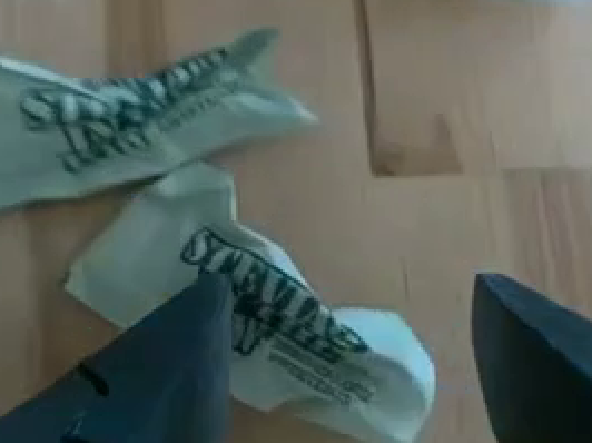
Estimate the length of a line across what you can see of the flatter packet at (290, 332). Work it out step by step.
Actual size ≈ 5.7 cm
Edge pixels: (121, 214), (422, 425)
Size in the image = √((422 - 121)² + (425 - 214)²) = 368 px
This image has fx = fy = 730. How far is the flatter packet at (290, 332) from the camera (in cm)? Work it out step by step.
Depth = focal length × actual size / size in the image = 730 × 5.7 / 368 = 11.3 cm
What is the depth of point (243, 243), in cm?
11.0
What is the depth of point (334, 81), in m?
0.129
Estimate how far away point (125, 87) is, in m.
0.112
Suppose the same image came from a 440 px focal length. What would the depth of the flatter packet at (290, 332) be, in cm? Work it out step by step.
Depth = focal length × actual size / size in the image = 440 × 5.7 / 368 = 6.8 cm
